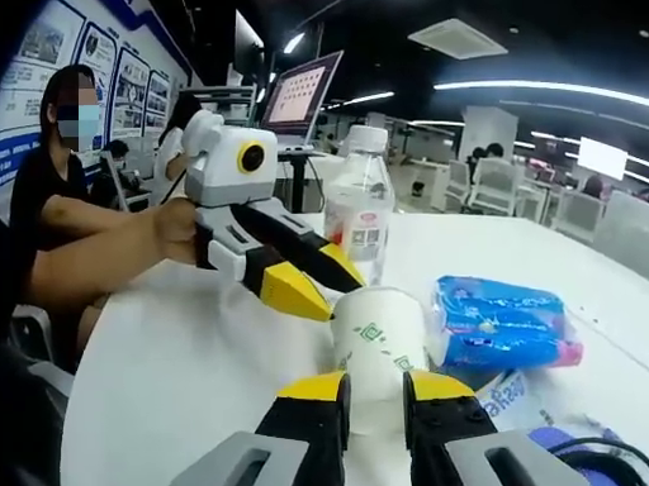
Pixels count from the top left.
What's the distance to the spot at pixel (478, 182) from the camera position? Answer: The depth is 2.370m.
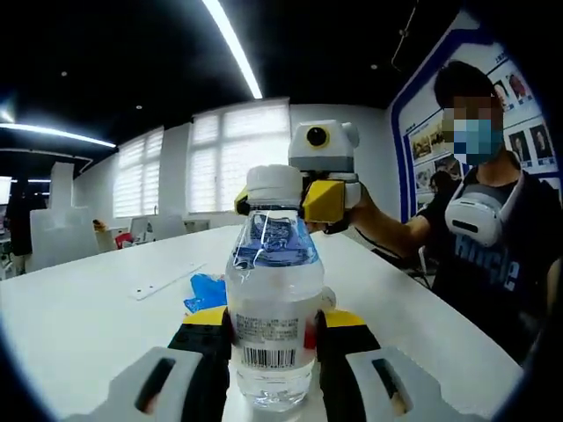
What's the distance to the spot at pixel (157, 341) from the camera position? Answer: The depth is 0.159m.
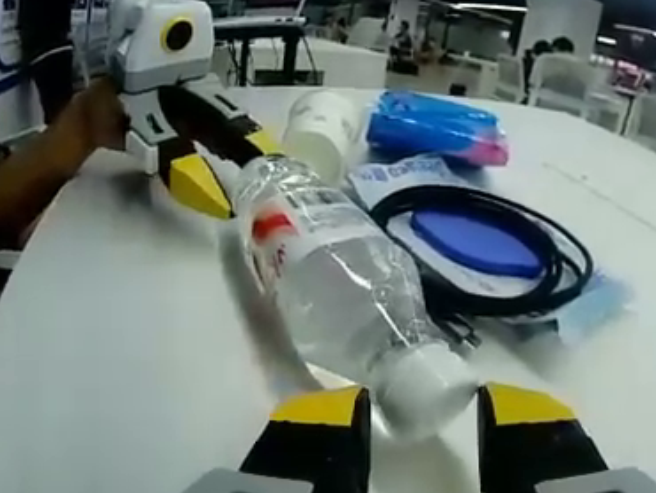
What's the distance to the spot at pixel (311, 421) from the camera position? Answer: The depth is 0.088m.
